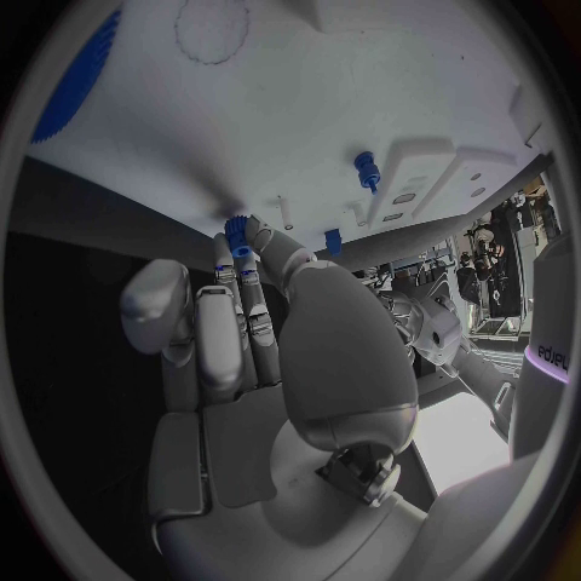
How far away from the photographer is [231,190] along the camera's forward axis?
0.323 feet

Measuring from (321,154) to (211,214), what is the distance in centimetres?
8.7

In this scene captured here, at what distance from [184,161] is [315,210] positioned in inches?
4.44

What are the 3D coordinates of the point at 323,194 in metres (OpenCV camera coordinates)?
(0.031, -0.063, 0.124)

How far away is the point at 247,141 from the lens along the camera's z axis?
0.068 metres

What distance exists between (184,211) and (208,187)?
28mm

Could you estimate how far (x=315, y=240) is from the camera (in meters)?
0.216

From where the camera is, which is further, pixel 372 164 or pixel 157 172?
pixel 372 164

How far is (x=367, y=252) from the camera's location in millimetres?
348

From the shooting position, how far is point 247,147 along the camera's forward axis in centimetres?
7.1

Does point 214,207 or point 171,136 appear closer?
point 171,136

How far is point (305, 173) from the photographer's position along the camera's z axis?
0.099 m

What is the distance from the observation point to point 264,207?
0.126m

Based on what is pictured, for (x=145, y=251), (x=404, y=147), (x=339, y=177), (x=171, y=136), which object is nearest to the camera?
(x=171, y=136)

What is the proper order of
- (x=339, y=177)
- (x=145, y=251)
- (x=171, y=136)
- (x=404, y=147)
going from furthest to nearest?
(x=145, y=251)
(x=339, y=177)
(x=404, y=147)
(x=171, y=136)

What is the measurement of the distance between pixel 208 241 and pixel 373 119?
17.1cm

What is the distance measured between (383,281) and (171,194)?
4.983 ft

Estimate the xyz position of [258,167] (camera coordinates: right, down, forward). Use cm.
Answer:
(-1.6, -5.8, 8.7)

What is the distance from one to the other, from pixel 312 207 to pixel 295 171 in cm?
4.8

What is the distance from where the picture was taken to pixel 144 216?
0.308 feet

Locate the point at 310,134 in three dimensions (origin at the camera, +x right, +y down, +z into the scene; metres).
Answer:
(0.013, -0.065, 0.071)

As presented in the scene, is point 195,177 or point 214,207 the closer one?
point 195,177

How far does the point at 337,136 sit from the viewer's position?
7.3 cm
